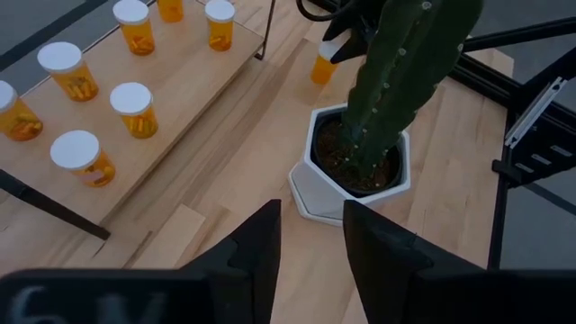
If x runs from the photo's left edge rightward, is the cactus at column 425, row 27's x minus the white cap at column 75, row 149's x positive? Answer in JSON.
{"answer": "yes"}
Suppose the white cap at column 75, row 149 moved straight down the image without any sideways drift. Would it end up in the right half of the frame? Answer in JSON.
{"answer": "no"}
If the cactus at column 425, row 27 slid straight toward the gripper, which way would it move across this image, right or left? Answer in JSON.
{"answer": "left"}
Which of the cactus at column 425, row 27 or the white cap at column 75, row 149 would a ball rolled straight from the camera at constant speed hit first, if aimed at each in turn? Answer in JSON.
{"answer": "the cactus"}
